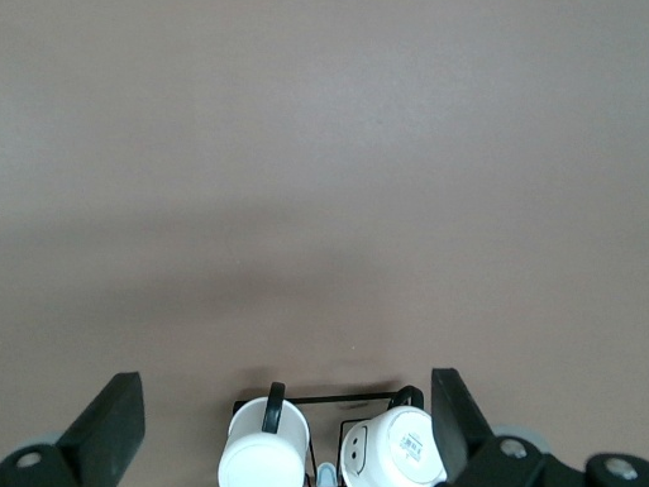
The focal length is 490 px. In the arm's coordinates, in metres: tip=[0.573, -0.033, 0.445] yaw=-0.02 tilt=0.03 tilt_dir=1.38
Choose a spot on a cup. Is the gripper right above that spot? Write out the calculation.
Cup: at (262, 463)
Where the gripper would land: (307, 216)
Error right in the image ≈ -0.045 m
Error up in the image ≈ -0.223 m
Image right, in the arm's axes = (cos(yaw), sin(yaw)) = (cos(-0.02), sin(-0.02)) = (1.000, -0.020)
Image up, in the arm's axes = (-sin(yaw), cos(yaw)) = (0.020, 1.000)
Move = error right · image right + error up · image up = -0.045 · (1.000, -0.020) + (-0.223) · (0.020, 1.000) = (-0.049, -0.222) m
New position = tip + move = (0.573, -0.033) + (-0.049, -0.222) = (0.524, -0.255) m
Distance to move = √((-0.049)² + (-0.222)²) = 0.227 m
Lined up (within 0.02 m)? 0.227 ≥ 0.02, so no
